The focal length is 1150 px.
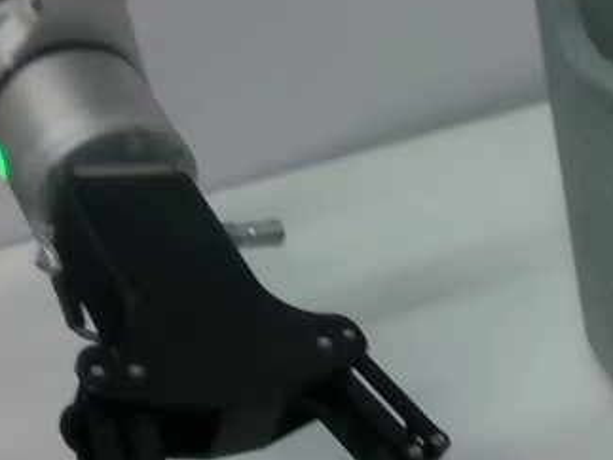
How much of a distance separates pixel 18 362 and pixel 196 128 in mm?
226

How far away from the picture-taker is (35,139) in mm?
385

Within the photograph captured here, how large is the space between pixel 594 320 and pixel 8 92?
25.9cm

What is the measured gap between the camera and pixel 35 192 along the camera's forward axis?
14.97 inches

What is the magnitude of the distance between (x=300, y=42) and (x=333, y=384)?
475 millimetres

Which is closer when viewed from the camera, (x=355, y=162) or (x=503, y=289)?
(x=503, y=289)

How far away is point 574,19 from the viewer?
41.6 cm

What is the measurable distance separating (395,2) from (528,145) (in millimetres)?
135

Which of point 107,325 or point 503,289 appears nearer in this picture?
point 107,325

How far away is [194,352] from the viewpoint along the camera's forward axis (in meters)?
0.331

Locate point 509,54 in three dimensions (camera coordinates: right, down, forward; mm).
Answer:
(147, -127, 829)

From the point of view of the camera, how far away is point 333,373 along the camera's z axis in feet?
1.135

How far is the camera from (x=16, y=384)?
0.622m

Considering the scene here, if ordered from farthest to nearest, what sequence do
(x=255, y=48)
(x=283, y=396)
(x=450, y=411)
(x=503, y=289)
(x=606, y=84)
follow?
(x=255, y=48)
(x=503, y=289)
(x=450, y=411)
(x=606, y=84)
(x=283, y=396)

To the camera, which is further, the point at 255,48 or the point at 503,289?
the point at 255,48

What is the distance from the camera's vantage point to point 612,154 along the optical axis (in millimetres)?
407

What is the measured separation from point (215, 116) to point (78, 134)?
1.387 feet

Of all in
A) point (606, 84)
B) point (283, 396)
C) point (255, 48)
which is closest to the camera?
point (283, 396)

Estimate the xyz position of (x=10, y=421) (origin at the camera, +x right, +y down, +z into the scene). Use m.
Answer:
(-0.149, 0.097, 0.590)

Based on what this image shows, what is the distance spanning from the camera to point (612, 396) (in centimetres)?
49.1

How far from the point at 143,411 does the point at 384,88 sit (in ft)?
1.746

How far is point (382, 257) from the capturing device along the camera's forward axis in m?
0.660

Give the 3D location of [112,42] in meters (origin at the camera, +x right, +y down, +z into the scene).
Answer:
(-0.068, -0.066, 0.414)
